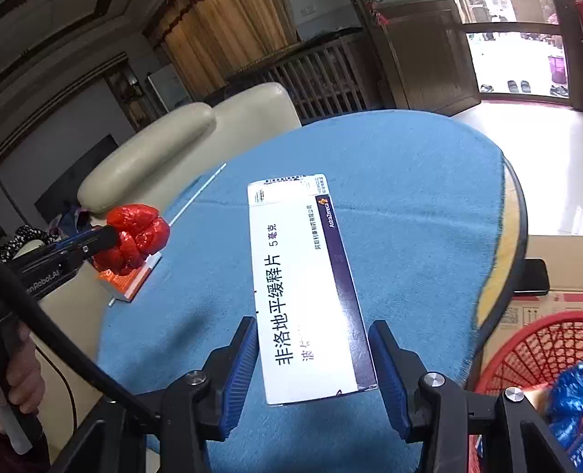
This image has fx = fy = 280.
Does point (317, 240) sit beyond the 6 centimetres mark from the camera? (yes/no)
yes
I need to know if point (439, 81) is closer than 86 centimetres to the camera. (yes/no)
no
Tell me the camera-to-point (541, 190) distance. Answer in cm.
97.2 centimetres
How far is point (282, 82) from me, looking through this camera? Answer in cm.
227.0 centimetres
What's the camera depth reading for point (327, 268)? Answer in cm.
12.3 centimetres
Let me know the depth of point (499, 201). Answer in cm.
28.0 centimetres
